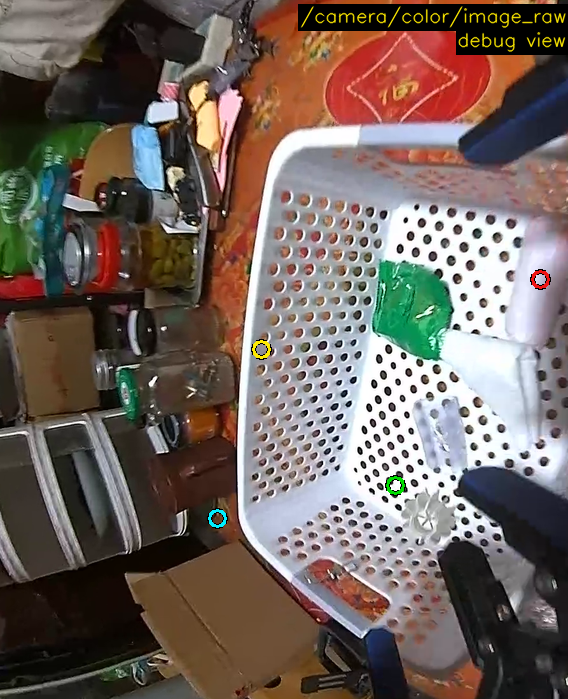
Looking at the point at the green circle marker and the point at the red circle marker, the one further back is the point at the green circle marker.
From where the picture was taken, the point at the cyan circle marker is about sixty-three centimetres away.
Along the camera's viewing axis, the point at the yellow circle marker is twenty-six centimetres out.
